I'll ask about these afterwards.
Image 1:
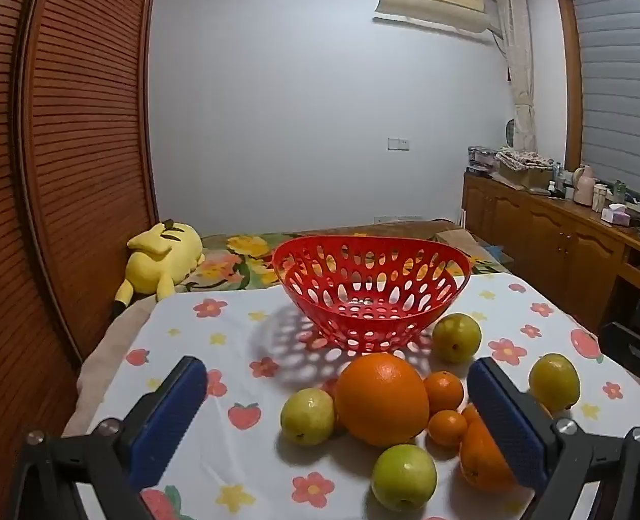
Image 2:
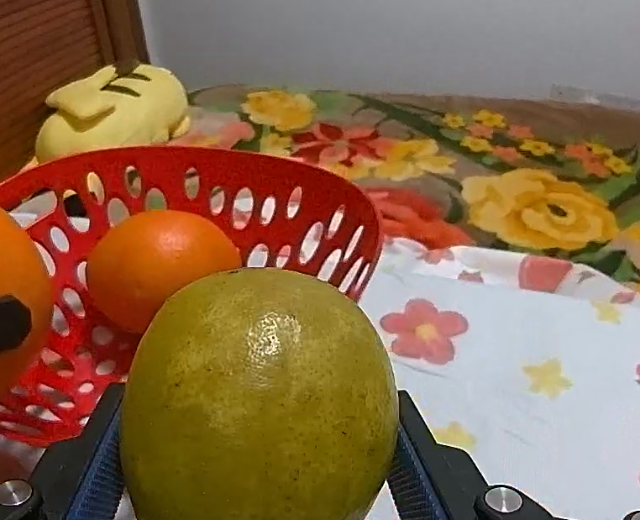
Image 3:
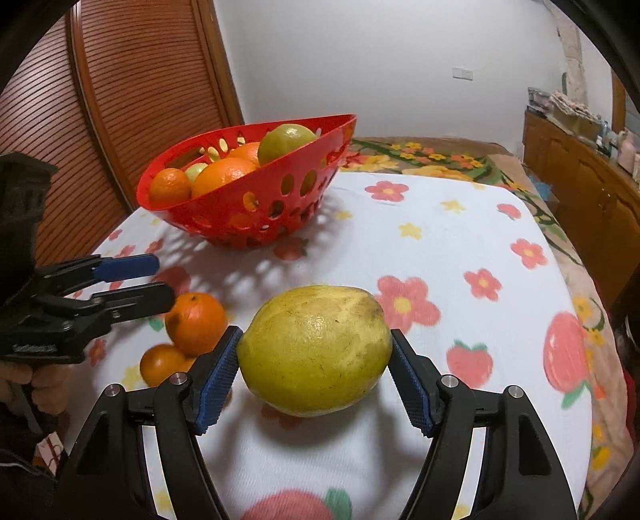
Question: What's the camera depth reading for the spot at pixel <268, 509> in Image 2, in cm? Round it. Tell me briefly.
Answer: It's about 8 centimetres away.

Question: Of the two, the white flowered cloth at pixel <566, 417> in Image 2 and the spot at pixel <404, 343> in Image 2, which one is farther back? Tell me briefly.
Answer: That's the spot at pixel <404, 343> in Image 2.

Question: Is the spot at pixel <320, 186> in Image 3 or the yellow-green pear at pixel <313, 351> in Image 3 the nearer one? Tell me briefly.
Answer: The yellow-green pear at pixel <313, 351> in Image 3 sits closer.

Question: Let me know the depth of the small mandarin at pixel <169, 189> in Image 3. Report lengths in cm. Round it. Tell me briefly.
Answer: It's about 17 centimetres away.

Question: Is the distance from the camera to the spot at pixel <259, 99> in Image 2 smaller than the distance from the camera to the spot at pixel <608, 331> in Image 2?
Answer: no

